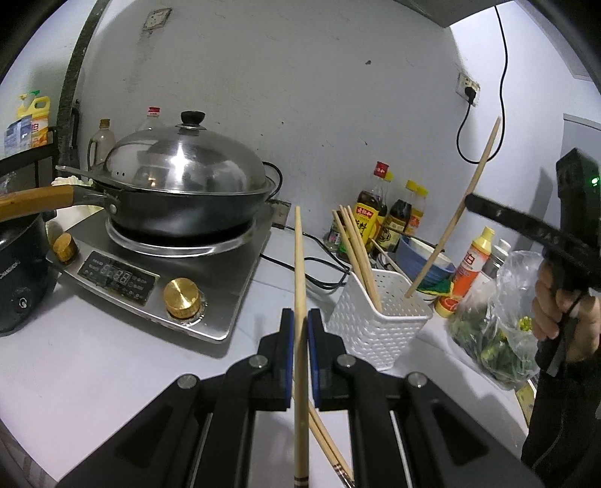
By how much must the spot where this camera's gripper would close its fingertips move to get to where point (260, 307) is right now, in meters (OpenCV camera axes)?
(-0.059, 0.047, 0.230)

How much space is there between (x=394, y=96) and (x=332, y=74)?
0.585 feet

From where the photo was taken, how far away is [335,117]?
520 millimetres

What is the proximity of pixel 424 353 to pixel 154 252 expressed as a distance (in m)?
0.467

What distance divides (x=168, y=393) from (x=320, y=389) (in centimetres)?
5.3

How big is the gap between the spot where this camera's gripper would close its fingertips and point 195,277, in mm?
177

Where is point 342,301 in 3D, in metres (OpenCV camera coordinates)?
(0.062, 0.063, 0.314)

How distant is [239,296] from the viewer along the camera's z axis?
0.832ft

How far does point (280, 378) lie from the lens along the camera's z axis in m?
0.074

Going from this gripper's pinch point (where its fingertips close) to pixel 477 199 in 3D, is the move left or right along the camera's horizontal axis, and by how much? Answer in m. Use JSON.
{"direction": "right", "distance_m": 0.168}

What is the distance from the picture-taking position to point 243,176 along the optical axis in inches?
12.29

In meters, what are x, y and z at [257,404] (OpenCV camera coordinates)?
(-0.014, 0.050, 0.066)

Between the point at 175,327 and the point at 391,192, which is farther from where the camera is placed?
the point at 391,192

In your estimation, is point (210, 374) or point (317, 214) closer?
point (210, 374)

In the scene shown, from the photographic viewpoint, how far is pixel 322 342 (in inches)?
3.61

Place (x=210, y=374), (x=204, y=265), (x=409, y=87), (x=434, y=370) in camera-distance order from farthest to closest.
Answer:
(x=409, y=87)
(x=434, y=370)
(x=204, y=265)
(x=210, y=374)

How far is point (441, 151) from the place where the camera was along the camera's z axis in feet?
1.769

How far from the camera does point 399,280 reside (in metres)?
0.328

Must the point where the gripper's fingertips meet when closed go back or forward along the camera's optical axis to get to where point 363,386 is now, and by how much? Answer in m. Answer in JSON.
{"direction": "back", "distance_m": 0.065}

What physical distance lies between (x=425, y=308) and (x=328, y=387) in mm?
257

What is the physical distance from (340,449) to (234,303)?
0.679ft

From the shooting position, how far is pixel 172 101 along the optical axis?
0.479 metres

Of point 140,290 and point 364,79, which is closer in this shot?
point 140,290

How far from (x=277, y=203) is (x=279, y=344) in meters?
0.570

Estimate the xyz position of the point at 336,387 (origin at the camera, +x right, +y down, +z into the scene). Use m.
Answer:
(0.013, 0.046, 0.070)

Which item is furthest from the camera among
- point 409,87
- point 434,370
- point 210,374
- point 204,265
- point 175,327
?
point 409,87

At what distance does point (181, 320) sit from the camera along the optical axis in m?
0.213
